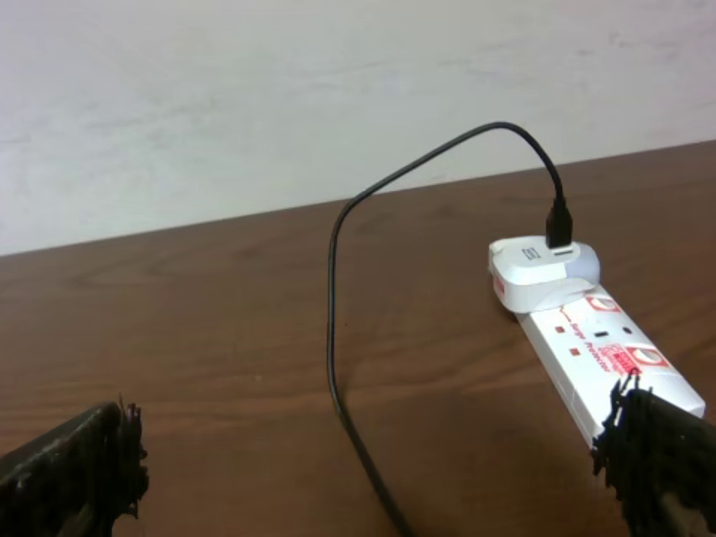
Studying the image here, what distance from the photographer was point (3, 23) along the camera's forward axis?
19.90 inches

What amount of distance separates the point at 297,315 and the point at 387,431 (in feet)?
0.50

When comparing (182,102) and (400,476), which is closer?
(400,476)

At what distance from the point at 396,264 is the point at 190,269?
9.08 inches

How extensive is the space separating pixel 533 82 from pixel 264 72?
31.1 centimetres

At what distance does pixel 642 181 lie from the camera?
53.4 cm

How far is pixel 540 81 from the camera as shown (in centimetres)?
56.2

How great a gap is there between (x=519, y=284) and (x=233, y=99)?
0.39m

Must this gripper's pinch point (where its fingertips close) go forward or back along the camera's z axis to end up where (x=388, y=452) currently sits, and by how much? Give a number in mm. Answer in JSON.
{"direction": "forward", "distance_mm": 196}

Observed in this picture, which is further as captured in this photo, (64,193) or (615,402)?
(64,193)

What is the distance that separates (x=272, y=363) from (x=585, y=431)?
0.22 metres

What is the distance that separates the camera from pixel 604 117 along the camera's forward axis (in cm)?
58.7

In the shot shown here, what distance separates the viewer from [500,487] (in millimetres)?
260

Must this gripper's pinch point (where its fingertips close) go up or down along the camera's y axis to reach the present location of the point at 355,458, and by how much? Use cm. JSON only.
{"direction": "down", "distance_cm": 8.0}

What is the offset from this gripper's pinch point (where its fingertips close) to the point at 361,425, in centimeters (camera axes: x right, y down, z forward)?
(0.2, 6.7, 21.6)

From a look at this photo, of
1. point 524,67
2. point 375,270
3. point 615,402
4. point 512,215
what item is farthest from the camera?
point 524,67

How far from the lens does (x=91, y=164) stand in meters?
0.59

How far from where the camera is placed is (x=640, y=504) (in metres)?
0.08

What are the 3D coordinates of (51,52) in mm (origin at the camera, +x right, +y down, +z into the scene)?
(-333, -234, 521)

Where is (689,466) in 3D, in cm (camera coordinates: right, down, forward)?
(4.8, 2.9, 7.0)

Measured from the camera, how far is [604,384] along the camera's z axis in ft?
0.90

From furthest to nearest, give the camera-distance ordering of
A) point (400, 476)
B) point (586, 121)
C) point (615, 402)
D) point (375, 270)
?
1. point (586, 121)
2. point (375, 270)
3. point (400, 476)
4. point (615, 402)

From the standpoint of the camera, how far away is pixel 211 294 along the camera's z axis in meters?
0.48

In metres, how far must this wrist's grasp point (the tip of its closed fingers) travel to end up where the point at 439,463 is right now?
0.20

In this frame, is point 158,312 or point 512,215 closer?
point 158,312

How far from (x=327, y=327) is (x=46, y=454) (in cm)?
32.8

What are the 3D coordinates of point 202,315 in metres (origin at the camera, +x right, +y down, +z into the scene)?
(-0.145, 0.044, 0.450)
